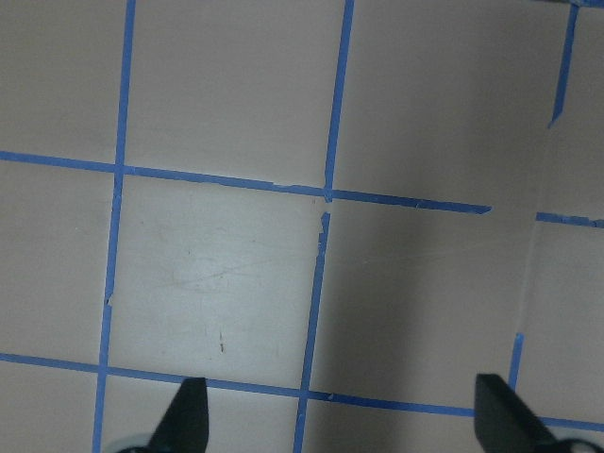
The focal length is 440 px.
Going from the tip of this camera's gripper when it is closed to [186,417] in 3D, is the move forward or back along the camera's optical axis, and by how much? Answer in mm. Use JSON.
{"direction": "back", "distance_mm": 38}

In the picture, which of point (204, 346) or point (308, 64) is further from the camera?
point (204, 346)

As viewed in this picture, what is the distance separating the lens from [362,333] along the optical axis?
1.674ft

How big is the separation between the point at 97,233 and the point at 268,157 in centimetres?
21.6

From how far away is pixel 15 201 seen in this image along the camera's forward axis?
1.647 feet

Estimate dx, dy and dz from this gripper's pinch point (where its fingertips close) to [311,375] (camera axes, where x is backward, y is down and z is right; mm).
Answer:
(-356, 116, -4)

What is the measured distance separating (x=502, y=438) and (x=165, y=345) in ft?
1.495

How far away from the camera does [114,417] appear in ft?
1.724

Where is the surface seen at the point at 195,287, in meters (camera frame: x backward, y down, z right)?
(-0.508, 0.069, -0.126)

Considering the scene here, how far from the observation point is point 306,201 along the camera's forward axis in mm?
497

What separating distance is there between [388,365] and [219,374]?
19.9 cm

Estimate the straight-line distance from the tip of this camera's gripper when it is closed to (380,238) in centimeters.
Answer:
35.0

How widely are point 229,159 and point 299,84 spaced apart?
114 mm

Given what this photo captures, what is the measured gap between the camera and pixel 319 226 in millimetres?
499

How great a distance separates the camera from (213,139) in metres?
0.492

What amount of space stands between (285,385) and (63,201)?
13.15 inches

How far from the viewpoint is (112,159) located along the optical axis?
19.51 inches

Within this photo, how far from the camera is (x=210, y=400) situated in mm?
521

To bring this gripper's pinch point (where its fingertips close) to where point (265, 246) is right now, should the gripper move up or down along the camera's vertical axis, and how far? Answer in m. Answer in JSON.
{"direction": "up", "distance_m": 0.036}

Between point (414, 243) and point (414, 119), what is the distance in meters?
0.139

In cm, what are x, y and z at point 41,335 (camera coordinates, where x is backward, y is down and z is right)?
(-51.7, 12.7, -31.2)

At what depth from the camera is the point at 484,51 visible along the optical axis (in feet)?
1.568

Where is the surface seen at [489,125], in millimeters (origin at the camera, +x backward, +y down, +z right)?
(-485, -114, 205)

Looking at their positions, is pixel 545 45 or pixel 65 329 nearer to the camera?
pixel 545 45
